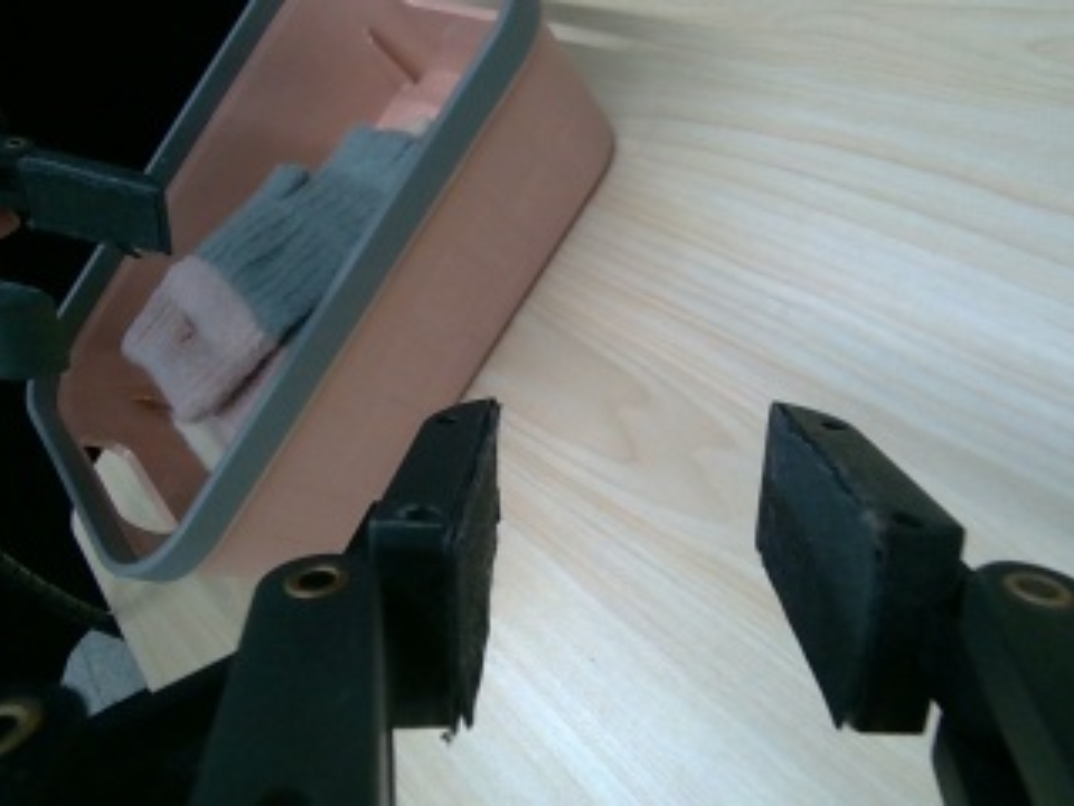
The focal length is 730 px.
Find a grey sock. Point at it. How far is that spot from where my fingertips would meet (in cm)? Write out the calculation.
Where the fingertips would meet: pixel (617, 445), depth ≈ 11.2 cm
Grey sock: pixel (273, 246), depth ≈ 30.9 cm
Ahead = object depth - fingertip depth = 30.9 - 11.2 = 19.7 cm
Right of the fingertips ≈ -13.0 cm
Down from the fingertips ≈ -7.3 cm
Straight-line distance = √(ahead² + right² + down²) = √(19.7² + (-13.0)² + (-7.3)²) = 24.7 cm
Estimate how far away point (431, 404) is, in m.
0.30
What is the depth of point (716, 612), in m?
0.23
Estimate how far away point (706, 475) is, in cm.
24.9
